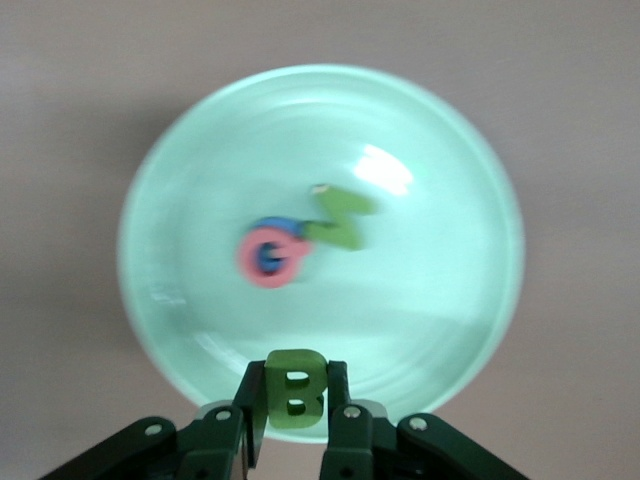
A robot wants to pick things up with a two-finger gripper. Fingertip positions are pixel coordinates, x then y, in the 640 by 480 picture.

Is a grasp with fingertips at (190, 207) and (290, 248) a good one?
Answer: No

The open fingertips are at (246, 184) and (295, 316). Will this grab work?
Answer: Yes

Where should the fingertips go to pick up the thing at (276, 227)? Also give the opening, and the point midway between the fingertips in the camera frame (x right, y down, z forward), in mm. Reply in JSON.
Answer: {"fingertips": [[225, 230], [321, 274]], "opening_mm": 56, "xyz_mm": [-26, 6, 206]}

